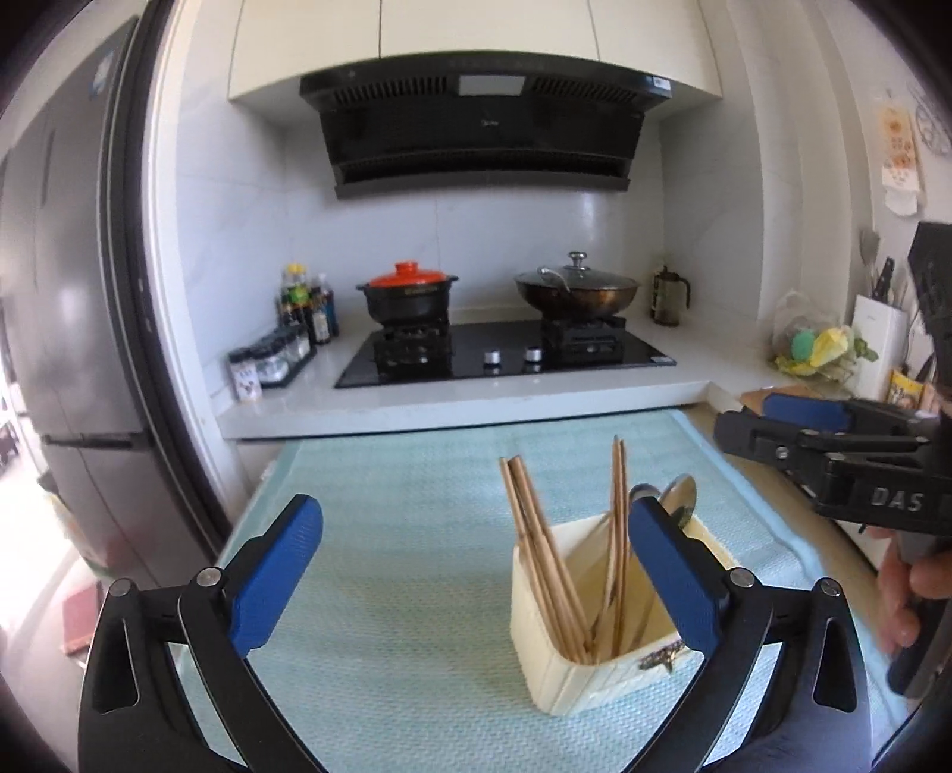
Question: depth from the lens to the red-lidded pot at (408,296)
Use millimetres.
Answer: Maybe 787 mm.

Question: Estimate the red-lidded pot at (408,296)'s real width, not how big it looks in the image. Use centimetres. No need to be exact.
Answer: Maybe 20 cm.

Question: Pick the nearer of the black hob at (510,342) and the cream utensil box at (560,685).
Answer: the cream utensil box

